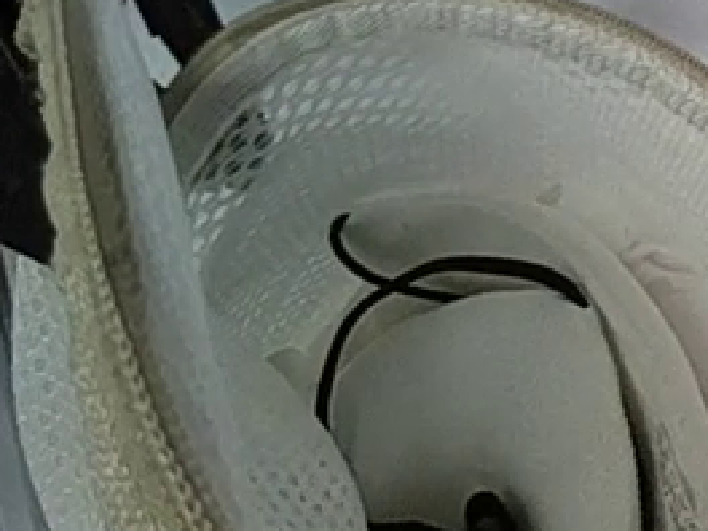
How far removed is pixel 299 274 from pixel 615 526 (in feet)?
0.318

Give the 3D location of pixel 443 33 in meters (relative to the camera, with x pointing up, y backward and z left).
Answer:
(0.042, -0.163, -0.017)

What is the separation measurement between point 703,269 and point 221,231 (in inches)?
3.93

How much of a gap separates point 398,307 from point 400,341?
12 mm

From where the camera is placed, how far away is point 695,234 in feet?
0.563

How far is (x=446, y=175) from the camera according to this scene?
19.2 centimetres

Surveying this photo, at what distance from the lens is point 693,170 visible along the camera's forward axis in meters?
0.159

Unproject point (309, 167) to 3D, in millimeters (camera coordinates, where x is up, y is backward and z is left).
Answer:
(20, -188, 9)

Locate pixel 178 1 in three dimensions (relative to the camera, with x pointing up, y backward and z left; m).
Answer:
(0.050, -0.166, 0.033)

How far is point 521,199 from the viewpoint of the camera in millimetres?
193

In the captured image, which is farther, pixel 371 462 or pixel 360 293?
pixel 371 462

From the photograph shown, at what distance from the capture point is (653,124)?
0.516 ft

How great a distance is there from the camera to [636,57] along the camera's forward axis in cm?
14.8

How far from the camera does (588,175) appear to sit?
178 millimetres

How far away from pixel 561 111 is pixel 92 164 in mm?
89

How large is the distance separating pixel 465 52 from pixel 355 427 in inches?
4.99

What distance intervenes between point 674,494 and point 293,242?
10.6cm

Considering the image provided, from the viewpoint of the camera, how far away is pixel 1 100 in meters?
0.130

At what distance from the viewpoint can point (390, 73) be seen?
0.558 feet
